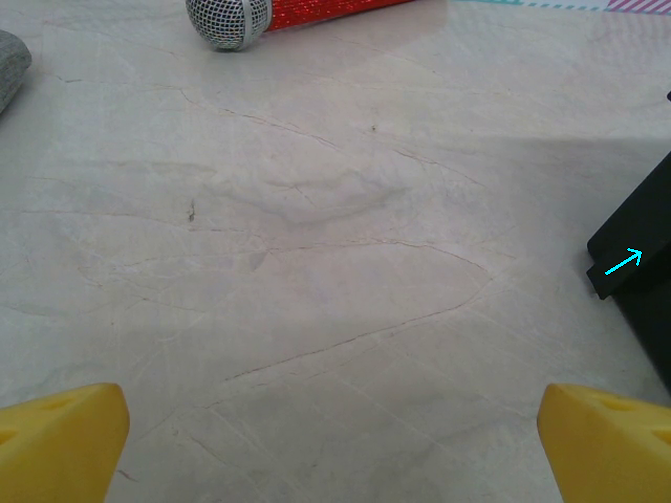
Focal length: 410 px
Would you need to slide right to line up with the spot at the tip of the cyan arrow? yes
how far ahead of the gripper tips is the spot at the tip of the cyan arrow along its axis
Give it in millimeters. 69
